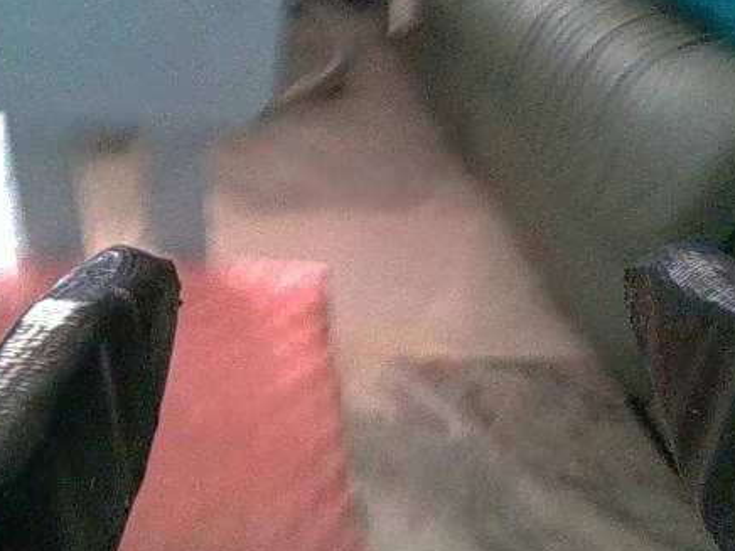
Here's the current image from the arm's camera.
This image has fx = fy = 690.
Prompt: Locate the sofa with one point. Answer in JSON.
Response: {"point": [574, 149]}

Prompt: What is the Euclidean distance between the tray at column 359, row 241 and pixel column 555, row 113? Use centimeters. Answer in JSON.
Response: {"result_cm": null}

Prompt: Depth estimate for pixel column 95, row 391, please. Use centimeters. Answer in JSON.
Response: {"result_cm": 7.1}

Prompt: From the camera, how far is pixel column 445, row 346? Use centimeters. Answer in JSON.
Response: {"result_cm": 94.3}

